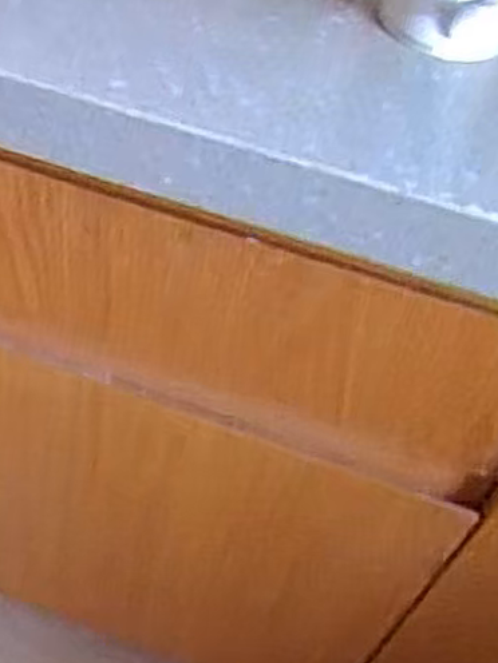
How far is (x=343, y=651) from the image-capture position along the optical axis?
82.6cm

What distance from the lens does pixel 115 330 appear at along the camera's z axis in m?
0.588

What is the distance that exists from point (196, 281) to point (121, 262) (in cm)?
4.6

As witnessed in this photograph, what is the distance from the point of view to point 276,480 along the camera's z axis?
2.142ft

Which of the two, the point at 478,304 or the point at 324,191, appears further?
the point at 478,304

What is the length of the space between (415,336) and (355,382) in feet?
0.196

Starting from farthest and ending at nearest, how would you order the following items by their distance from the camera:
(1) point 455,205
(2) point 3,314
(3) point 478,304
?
(2) point 3,314, (3) point 478,304, (1) point 455,205

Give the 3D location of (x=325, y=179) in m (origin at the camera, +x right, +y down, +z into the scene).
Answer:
(0.034, -0.068, 0.412)

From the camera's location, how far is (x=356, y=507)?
0.646 meters

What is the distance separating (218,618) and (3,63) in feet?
1.940

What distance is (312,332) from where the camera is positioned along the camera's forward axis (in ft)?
1.760

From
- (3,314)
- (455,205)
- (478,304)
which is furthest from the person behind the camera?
(3,314)

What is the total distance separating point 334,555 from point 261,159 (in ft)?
1.251

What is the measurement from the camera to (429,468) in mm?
595

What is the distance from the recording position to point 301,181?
1.362 feet

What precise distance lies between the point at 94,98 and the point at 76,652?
80.1cm

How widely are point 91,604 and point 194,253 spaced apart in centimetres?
53.1

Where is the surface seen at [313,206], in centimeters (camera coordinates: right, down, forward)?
(2.9, -5.7, 42.3)

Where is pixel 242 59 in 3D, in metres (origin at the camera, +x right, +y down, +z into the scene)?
(-0.003, -0.134, 0.449)

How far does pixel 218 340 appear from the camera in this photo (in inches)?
22.34

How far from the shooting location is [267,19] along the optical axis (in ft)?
1.545

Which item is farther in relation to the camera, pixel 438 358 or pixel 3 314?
pixel 3 314

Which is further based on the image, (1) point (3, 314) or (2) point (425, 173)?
(1) point (3, 314)
